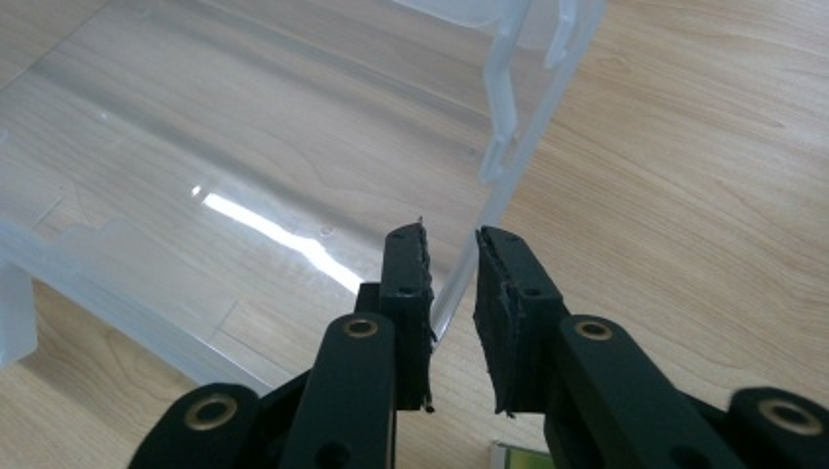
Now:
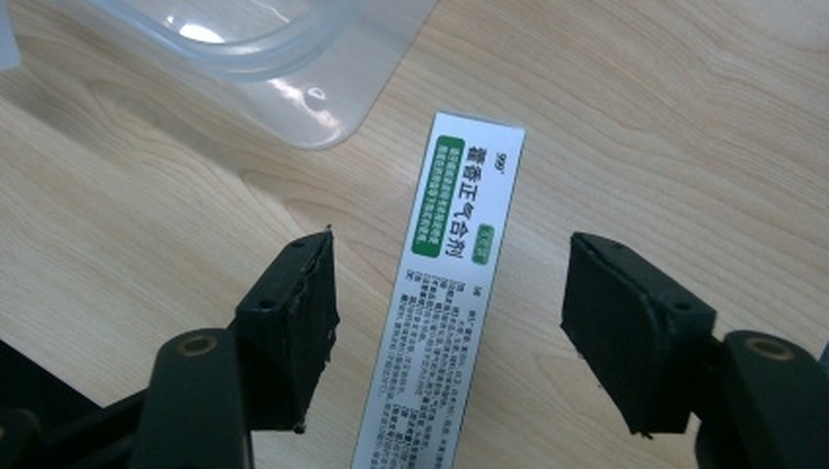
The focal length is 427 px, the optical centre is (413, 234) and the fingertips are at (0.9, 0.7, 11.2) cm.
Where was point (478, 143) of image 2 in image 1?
out of view
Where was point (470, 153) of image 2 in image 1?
out of view
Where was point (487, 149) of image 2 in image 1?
out of view
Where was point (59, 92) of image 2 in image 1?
[73, 344]
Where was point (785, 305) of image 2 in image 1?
out of view
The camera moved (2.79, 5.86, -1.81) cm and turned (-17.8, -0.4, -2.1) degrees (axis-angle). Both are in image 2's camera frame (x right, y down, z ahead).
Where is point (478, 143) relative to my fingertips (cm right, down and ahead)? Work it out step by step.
Same point in image 1: out of view, so can't triangulate
Depth ≈ 12.4 cm
Right of the camera = (x − centre x) × depth ÷ focal length = (478 − 413) × 12.4 ÷ 427 = 1.9 cm
Down from the camera = (y − centre y) × depth ÷ focal length = (143 − 234) × 12.4 ÷ 427 = -2.6 cm
Offset = (right, down, depth) − fingertips = (1.9, -2.6, 12.4) − (0.9, 0.7, 11.2) = (1.0, -3.3, 1.2) cm
Would closing now pinch that exact spot? no
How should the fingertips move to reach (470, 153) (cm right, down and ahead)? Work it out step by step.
Same point in image 1: out of view, so can't triangulate
Depth ≈ 12.4 cm
Right of the camera = (x − centre x) × depth ÷ focal length = (470 − 413) × 12.4 ÷ 427 = 1.7 cm
Down from the camera = (y − centre y) × depth ÷ focal length = (153 − 234) × 12.4 ÷ 427 = -2.4 cm
Offset = (right, down, depth) − fingertips = (1.7, -2.4, 12.4) − (0.9, 0.7, 11.2) = (0.8, -3.1, 1.2) cm
Would closing now pinch that exact spot? no
